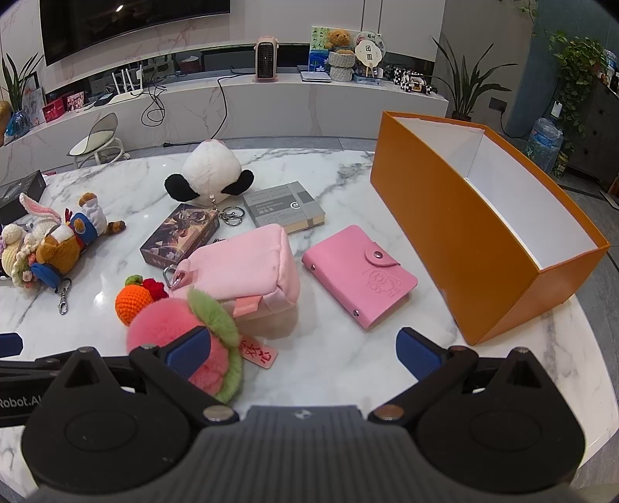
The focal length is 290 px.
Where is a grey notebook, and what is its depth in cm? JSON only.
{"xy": [284, 207], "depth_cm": 35.1}
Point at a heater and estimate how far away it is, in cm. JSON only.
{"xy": [267, 64], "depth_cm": 113.4}
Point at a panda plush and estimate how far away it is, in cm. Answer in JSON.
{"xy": [211, 174], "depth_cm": 33.3}
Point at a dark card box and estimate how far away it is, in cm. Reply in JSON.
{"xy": [180, 232], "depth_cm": 30.3}
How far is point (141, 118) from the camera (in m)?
1.216
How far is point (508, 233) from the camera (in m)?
0.187
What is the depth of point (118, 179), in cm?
42.5
